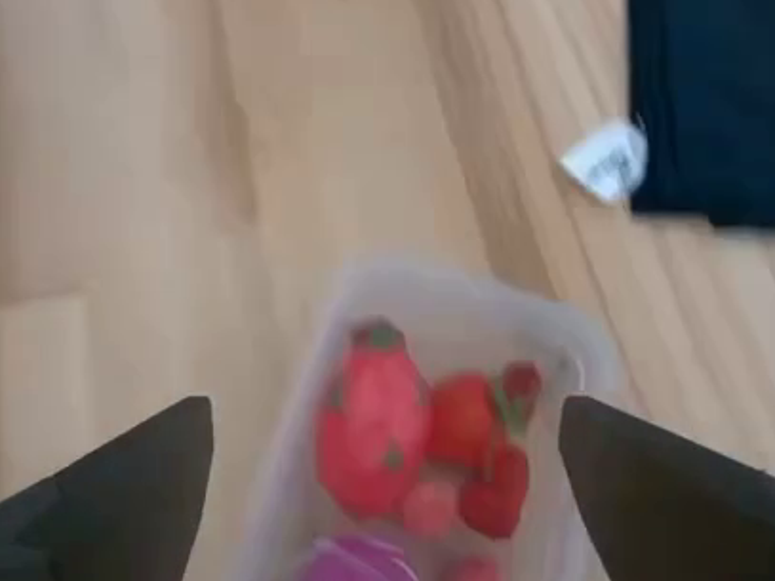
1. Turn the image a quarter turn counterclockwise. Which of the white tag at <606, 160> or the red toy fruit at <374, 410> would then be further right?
the red toy fruit
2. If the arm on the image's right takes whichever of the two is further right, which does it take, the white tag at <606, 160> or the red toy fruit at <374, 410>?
the white tag
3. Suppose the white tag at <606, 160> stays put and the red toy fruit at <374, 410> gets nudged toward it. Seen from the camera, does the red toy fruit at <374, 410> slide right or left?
right
